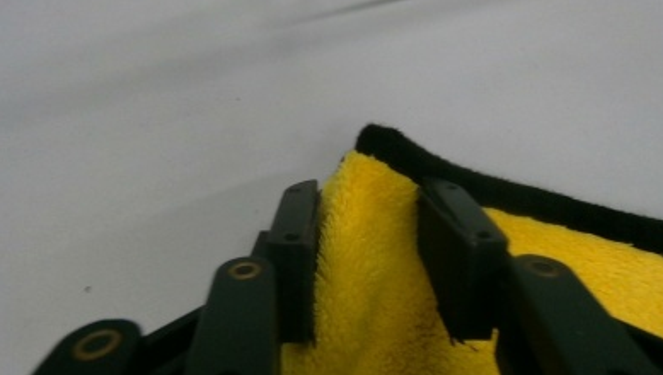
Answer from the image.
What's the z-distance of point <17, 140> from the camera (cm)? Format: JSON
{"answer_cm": 11.5}
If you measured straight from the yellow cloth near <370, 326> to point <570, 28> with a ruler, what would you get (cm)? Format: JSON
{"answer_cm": 15.8}
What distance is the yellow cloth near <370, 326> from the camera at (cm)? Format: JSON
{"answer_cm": 8.5}
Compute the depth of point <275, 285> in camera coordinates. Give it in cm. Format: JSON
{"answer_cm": 6.2}
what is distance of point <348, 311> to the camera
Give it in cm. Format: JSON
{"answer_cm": 8.4}
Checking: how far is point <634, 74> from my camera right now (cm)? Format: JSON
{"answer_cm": 15.4}
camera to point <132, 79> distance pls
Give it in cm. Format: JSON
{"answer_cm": 12.7}
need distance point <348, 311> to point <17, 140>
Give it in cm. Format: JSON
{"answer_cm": 11.5}
